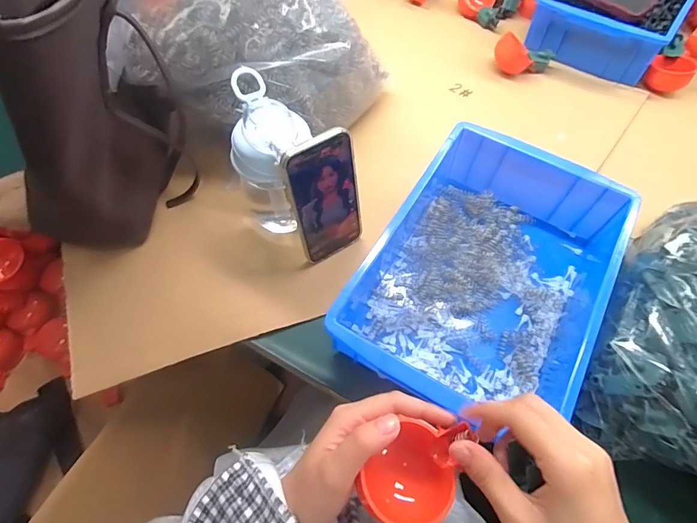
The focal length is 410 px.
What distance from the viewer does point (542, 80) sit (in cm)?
66.3

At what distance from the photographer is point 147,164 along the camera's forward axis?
0.462m

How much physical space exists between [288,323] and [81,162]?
24.0 cm

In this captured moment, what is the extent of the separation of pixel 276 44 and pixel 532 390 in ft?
1.437

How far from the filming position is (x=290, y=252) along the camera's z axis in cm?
48.0

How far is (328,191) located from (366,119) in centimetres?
22.7

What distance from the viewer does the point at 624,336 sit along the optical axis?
1.186 ft

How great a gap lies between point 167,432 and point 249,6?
1.671 feet

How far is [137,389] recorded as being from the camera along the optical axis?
493mm

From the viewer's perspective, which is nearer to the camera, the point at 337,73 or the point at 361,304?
the point at 361,304

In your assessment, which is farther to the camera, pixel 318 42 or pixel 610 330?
pixel 318 42

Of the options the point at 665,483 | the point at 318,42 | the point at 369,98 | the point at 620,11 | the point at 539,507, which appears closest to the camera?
the point at 539,507

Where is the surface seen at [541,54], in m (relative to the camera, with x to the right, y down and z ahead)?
(0.319, -0.343, 0.683)

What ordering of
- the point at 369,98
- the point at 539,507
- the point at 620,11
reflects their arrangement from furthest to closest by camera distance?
1. the point at 620,11
2. the point at 369,98
3. the point at 539,507

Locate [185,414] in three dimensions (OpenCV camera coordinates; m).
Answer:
(-0.216, 0.201, 0.545)

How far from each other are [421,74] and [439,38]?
121 mm

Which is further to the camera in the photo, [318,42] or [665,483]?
[318,42]

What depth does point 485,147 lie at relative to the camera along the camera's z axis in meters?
0.472

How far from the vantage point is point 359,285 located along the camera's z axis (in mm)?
446

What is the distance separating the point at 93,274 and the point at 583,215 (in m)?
0.558

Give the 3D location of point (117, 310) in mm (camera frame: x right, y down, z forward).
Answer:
(-247, 53, 442)

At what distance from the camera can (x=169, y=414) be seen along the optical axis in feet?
1.735

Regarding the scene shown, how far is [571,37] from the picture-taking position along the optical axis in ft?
2.198
